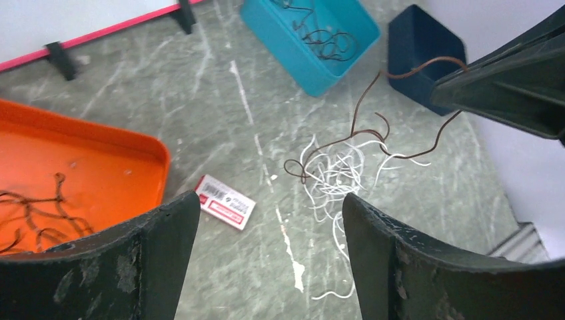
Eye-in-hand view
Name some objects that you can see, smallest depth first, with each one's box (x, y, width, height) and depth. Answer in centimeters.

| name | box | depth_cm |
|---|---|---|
| orange bin | [0, 99, 171, 155] | 29.9 |
| red and white box | [195, 175, 61, 55] | 33.0 |
| teal plastic basket | [241, 0, 139, 97] | 40.9 |
| white string | [300, 135, 105, 165] | 44.3 |
| black string | [271, 0, 87, 62] | 52.2 |
| dark blue box | [388, 5, 78, 111] | 65.4 |
| whiteboard | [426, 0, 139, 259] | 67.6 |

